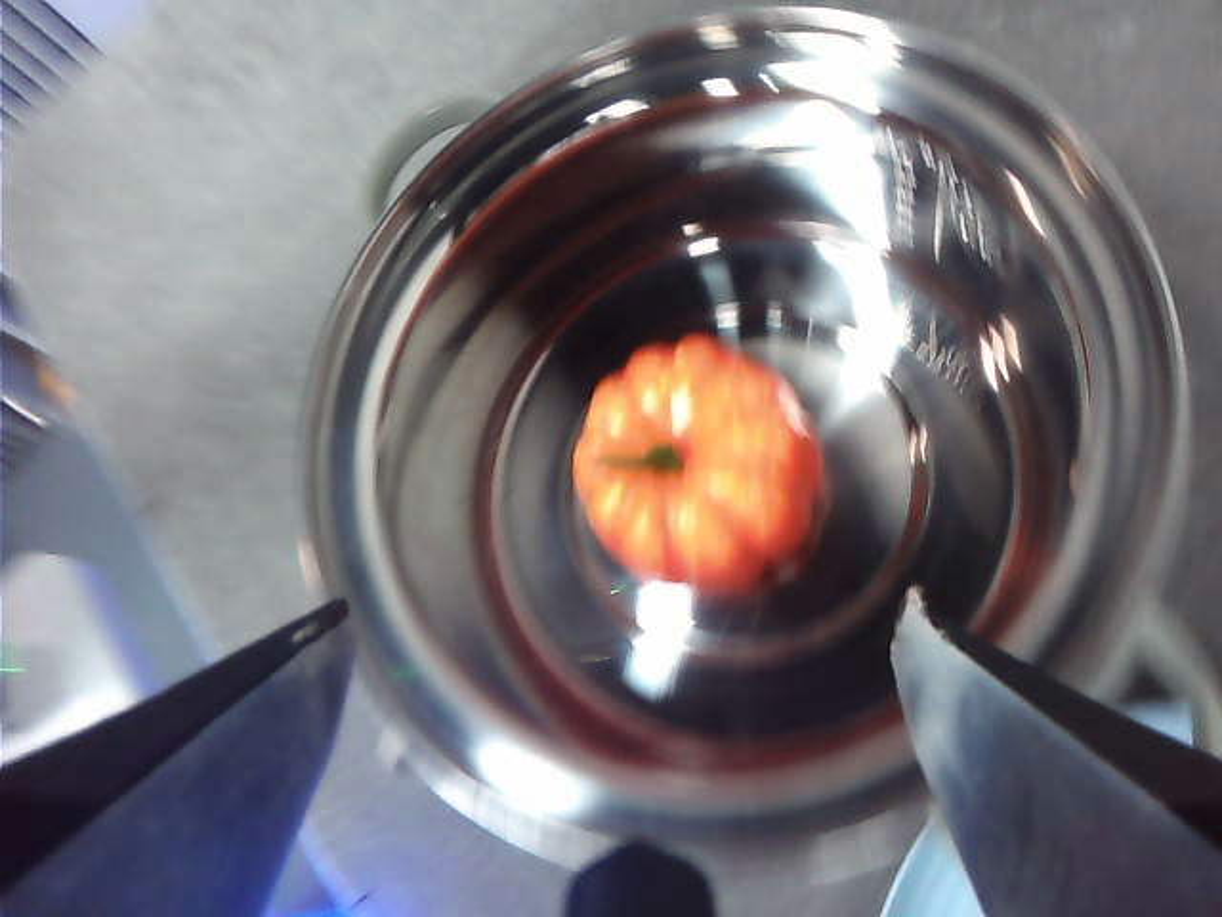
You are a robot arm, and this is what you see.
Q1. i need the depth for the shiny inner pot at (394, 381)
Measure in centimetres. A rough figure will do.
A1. 27 cm.

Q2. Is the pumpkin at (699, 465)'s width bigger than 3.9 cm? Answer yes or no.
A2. Yes.

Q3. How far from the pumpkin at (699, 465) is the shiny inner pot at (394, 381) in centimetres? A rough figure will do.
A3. 10 cm.

